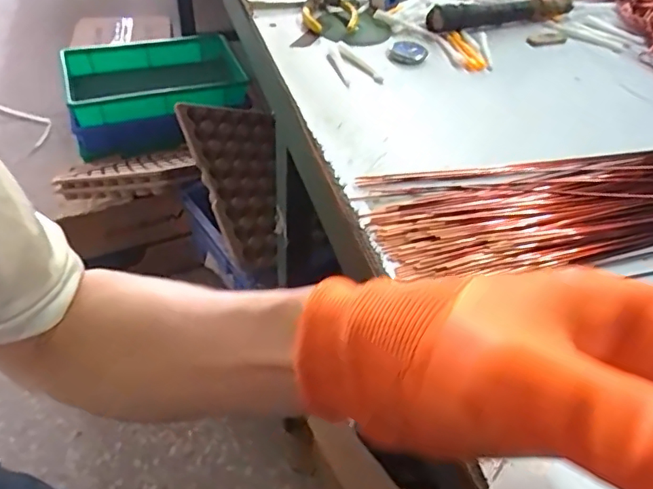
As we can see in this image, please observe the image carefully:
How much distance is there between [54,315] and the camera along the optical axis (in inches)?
12.72

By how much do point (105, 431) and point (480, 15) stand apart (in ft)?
3.025

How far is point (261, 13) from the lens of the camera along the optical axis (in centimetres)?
58.2

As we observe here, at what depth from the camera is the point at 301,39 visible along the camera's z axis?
55.4 centimetres

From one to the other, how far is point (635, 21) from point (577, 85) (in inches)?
7.09

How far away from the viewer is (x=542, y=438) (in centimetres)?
14.6

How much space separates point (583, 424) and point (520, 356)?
24 millimetres

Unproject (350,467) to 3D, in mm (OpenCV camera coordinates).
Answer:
(33, 300, 734)

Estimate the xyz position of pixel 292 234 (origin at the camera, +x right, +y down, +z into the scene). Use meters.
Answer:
(-0.039, -0.012, 0.626)

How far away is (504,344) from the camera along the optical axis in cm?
15.9

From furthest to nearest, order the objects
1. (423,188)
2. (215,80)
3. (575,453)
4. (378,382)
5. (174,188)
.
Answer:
(215,80), (174,188), (423,188), (378,382), (575,453)

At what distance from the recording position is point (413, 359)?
6.85 inches

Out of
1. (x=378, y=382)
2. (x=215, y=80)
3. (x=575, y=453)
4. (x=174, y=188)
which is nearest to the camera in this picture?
(x=575, y=453)

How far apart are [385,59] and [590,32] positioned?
0.267 meters

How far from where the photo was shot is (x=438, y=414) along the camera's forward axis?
0.173 m

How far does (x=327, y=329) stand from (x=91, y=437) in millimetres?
932

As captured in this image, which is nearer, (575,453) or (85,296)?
(575,453)

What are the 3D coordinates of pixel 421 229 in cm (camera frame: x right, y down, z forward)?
(6.3, -1.0, 35.6)

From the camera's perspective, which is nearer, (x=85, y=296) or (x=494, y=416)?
(x=494, y=416)

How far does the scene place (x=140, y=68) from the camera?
1462mm

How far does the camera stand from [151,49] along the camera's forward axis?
1.430m

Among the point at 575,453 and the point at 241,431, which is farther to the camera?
the point at 241,431

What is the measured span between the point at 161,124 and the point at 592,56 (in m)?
1.013
